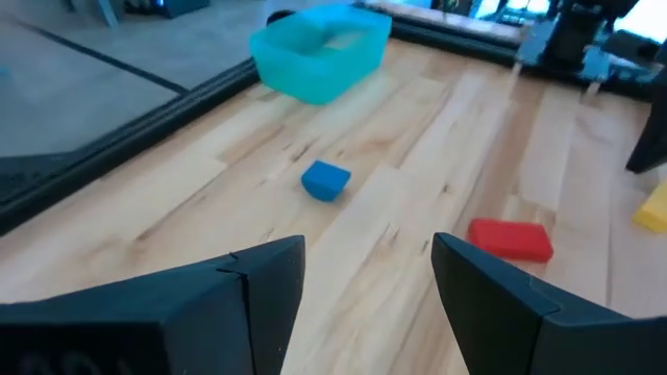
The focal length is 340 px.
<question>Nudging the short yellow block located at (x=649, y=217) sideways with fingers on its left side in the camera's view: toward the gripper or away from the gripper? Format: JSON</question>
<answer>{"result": "away from the gripper"}</answer>
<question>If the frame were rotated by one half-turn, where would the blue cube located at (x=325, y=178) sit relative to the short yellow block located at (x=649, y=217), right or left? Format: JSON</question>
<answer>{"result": "right"}</answer>
